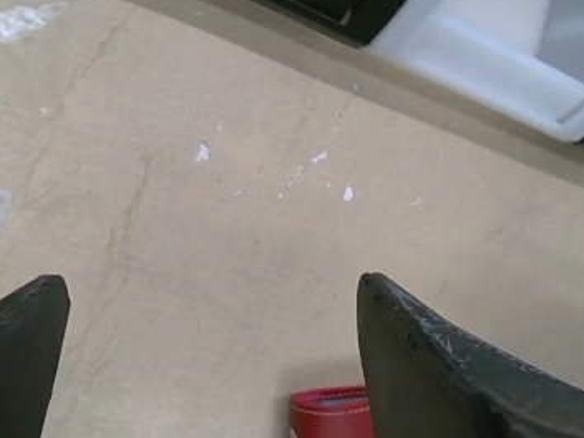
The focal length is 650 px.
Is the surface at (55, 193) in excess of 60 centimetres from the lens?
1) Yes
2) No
2)
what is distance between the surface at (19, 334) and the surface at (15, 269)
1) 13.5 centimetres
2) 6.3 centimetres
1)
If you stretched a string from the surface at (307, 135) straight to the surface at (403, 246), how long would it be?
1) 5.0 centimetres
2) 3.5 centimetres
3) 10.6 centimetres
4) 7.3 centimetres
4)
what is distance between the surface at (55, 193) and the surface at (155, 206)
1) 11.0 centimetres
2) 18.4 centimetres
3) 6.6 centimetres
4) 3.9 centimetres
4)
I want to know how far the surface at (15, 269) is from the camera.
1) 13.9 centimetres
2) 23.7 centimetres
2)
